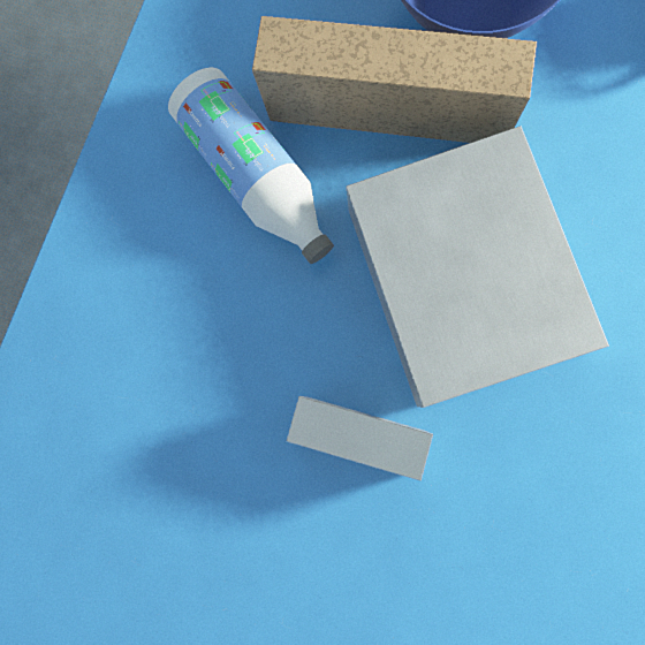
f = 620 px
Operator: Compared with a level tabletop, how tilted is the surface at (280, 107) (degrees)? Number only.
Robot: 90
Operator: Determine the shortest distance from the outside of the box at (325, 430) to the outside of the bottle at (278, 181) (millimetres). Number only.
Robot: 130
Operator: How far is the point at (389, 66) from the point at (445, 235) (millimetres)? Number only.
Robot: 159
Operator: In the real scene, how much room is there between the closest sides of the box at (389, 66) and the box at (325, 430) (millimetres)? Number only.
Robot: 284
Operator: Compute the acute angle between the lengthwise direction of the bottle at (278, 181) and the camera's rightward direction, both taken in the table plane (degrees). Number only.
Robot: 53
